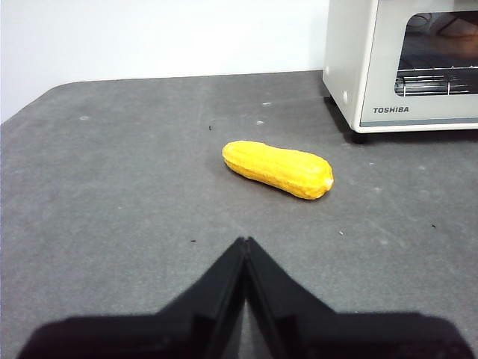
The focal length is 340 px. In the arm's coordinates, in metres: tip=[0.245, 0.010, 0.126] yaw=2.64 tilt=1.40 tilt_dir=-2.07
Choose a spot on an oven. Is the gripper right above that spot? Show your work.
Oven: at (403, 64)
Where the gripper would land: below the picture
Gap right in the picture ≈ 0.174 m
Gap up in the picture ≈ 0.296 m
Picture right, in the arm's axes = (cos(yaw), sin(yaw)) = (cos(2.64), sin(2.64)) = (-0.877, 0.481)
Picture up, in the arm's axes = (-sin(yaw), cos(yaw)) = (-0.481, -0.877)
Move = gap right * picture right + gap up * picture up = 0.174 * (-0.877, 0.481) + 0.296 * (-0.481, -0.877) = (-0.295, -0.176) m
Target = tip + move = (0.245, 0.010) + (-0.295, -0.176) = (-0.050, -0.166) m
Distance to move = sqrt((-0.295)^2 + (-0.176)^2) = 0.344 m
Lined up (within 0.02 m)? 0.344 >= 0.02, so no
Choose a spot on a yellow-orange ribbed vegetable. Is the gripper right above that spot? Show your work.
Yellow-orange ribbed vegetable: at (278, 170)
Where the gripper would land: below the picture
Gap right in the picture ≈ 0.030 m
Gap up in the picture ≈ 0.211 m
Picture right, in the arm's axes = (cos(yaw), sin(yaw)) = (cos(2.64), sin(2.64)) = (-0.877, 0.481)
Picture up, in the arm's axes = (-sin(yaw), cos(yaw)) = (-0.481, -0.877)
Move = gap right * picture right + gap up * picture up = 0.030 * (-0.877, 0.481) + 0.211 * (-0.481, -0.877) = (-0.128, -0.171) m
Target = tip + move = (0.245, 0.010) + (-0.128, -0.171) = (0.117, -0.161) m
Distance to move = sqrt((-0.128)^2 + (-0.171)^2) = 0.214 m
Lined up (within 0.02 m)? 0.214 >= 0.02, so no
